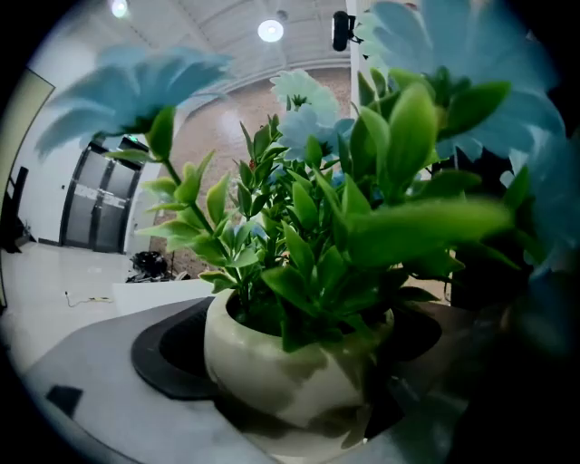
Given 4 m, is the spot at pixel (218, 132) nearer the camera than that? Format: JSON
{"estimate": true}
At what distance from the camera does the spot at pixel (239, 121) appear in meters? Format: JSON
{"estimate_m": 2.41}
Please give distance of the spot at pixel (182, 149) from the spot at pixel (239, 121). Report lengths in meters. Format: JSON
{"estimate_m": 2.00}
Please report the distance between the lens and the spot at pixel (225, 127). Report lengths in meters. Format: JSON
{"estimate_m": 2.52}
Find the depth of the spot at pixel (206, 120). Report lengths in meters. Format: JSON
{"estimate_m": 2.88}
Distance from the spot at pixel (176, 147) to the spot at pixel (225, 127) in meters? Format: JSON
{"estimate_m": 2.13}
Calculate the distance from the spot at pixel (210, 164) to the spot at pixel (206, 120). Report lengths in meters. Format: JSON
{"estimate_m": 2.03}
